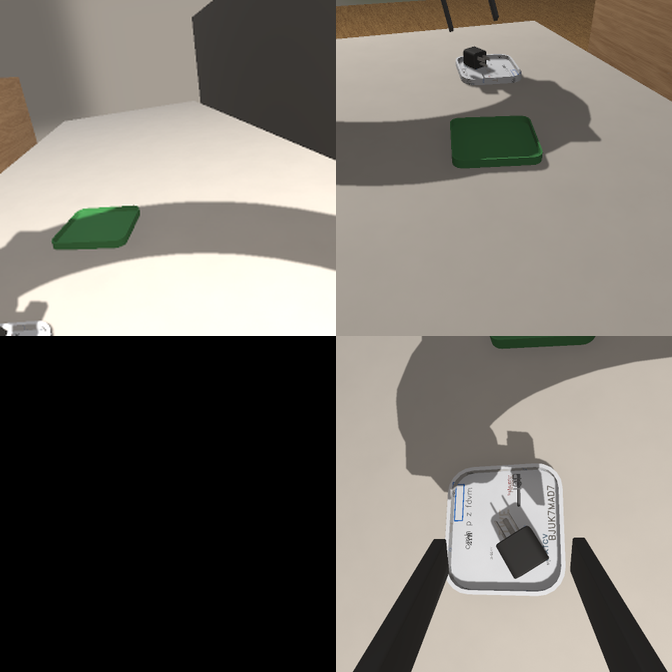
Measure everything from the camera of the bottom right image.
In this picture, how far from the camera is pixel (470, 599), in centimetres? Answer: 23.0 centimetres from the camera.
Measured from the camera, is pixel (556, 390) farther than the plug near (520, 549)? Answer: yes
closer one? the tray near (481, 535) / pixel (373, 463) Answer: It looks like the tray near (481, 535) is nearer.
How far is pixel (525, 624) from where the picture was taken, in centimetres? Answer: Roughly 21.5 centimetres.
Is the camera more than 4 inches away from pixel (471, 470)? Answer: yes
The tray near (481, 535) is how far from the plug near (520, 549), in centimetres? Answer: About 5.3 centimetres apart.
